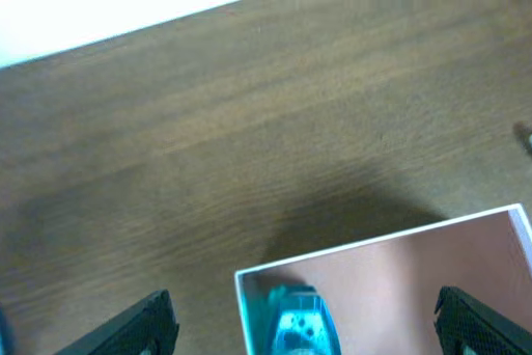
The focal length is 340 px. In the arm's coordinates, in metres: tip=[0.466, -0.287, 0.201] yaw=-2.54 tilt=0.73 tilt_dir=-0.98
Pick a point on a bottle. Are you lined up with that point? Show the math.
Bottle: pixel (304, 299)
Spot straight below the gripper: (305, 295)
Offset right in the picture ~ -0.001 m
Offset up in the picture ~ -0.002 m
Picture right, in the arm's axes = (cos(yaw), sin(yaw)) = (cos(-2.54), sin(-2.54)) = (-0.824, -0.566)
Picture up, in the arm's axes = (-sin(yaw), cos(yaw)) = (0.566, -0.824)
Move = offset right * picture right + offset up * picture up = -0.001 * (-0.824, -0.566) + (-0.002) * (0.566, -0.824) = (0.000, 0.002) m
Target = tip + move = (0.466, -0.287) + (0.000, 0.002) = (0.466, -0.285) m
Length of the move = sqrt(0.000**2 + 0.002**2) = 0.002 m
Lined up (within 0.02 m)? 0.002 < 0.02, so yes
